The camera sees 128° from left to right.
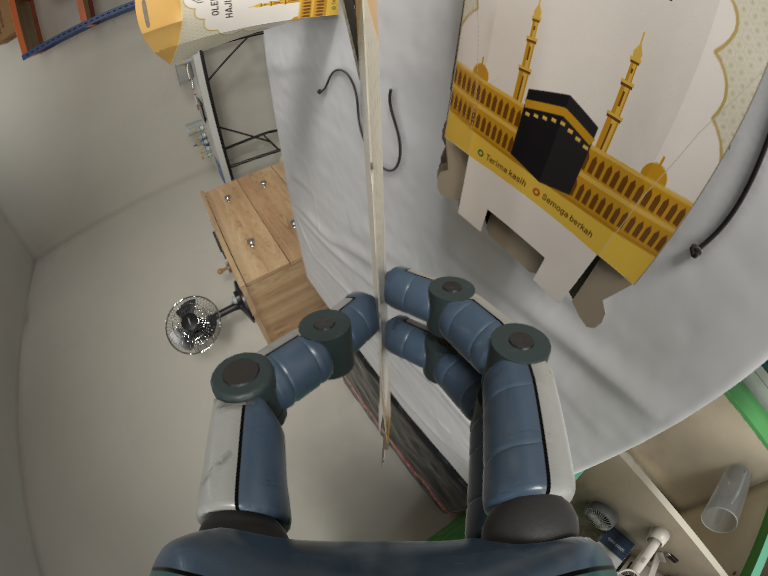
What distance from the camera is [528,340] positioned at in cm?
7.3

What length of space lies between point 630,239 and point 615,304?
0.101 meters

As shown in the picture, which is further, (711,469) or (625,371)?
(711,469)

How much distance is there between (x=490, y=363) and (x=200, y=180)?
307.1 centimetres

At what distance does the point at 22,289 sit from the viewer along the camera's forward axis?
64.39 inches

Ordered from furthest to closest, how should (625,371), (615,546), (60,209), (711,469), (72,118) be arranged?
(60,209), (72,118), (711,469), (615,546), (625,371)

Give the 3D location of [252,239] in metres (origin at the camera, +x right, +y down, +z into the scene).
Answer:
(-0.536, -0.198, 1.325)

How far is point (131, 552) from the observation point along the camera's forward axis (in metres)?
0.860

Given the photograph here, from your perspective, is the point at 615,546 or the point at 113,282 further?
the point at 113,282

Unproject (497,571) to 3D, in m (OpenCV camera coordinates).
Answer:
(0.014, 0.034, 0.030)

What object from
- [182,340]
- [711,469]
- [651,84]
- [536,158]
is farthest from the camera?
[182,340]

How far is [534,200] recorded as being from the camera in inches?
6.68

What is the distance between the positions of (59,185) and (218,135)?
152.1 centimetres

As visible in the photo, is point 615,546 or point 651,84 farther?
point 615,546

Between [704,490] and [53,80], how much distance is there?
4.139m

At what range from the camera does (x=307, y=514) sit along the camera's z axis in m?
1.086

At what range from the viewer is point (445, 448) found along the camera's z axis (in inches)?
26.37

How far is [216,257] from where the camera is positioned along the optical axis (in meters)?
1.944

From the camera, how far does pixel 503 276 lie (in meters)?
0.303

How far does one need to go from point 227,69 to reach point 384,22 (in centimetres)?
272.6

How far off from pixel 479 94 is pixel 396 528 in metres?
1.342

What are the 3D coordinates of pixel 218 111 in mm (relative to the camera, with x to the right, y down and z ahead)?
(-1376, -1467, 2376)

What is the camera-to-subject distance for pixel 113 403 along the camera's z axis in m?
1.297
